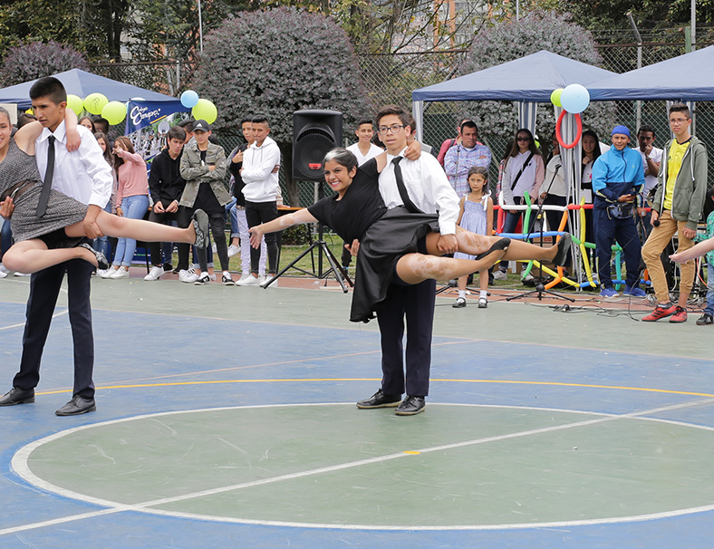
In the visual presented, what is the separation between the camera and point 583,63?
16422 mm

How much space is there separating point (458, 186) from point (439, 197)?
267 inches

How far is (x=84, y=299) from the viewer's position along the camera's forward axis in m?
7.92

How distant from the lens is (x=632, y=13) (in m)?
30.4

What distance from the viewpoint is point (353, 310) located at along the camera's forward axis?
7.80 m

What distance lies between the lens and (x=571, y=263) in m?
15.3

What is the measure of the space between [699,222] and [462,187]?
3218mm

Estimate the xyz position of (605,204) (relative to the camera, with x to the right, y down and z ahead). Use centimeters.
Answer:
(279, -79, 1361)

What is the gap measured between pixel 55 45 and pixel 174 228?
1706cm

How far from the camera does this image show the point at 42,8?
1191 inches

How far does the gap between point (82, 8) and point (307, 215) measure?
2375 centimetres

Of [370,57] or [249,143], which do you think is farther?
[370,57]

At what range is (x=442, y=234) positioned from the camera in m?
7.73

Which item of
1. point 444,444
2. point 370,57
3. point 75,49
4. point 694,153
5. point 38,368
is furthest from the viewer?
point 75,49

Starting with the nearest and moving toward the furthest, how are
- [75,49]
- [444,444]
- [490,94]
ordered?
[444,444]
[490,94]
[75,49]

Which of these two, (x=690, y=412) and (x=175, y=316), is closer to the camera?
(x=690, y=412)

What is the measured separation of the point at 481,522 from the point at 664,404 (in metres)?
3.17

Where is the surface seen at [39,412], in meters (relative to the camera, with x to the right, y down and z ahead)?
(-2.01, 0.88, 7.90)

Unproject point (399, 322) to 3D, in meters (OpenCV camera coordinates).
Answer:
(0.28, 0.31, 8.07)

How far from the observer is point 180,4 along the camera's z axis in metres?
28.2

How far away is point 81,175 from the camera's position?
7.94 m

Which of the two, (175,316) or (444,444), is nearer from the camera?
(444,444)

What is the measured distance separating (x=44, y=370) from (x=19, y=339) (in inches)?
65.1
